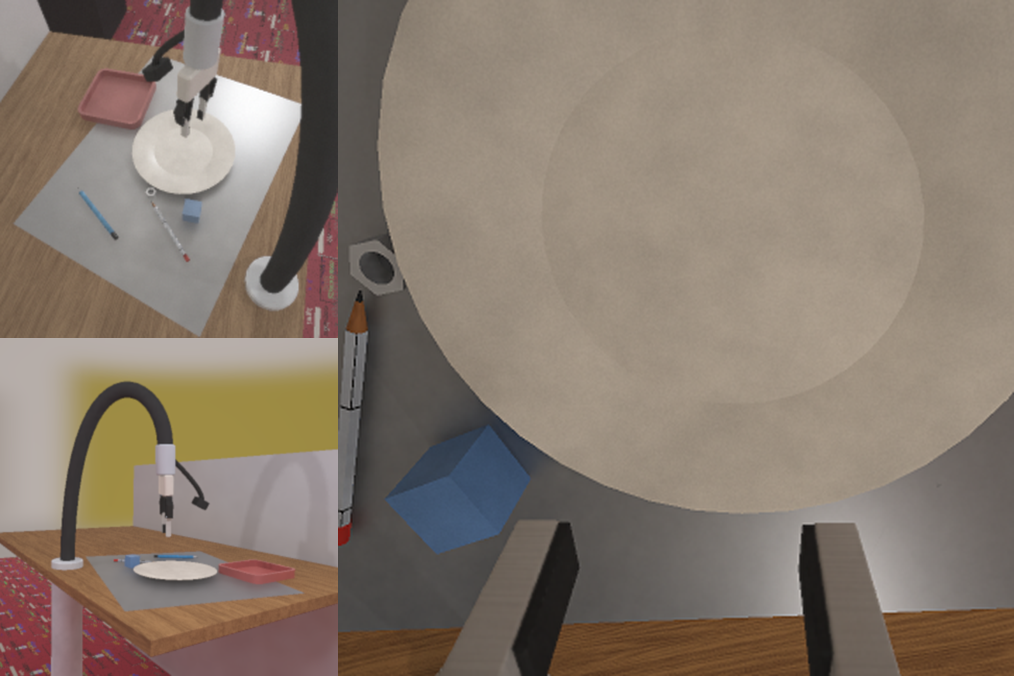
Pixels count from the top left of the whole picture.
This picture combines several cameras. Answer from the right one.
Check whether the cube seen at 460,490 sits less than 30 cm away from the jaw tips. yep
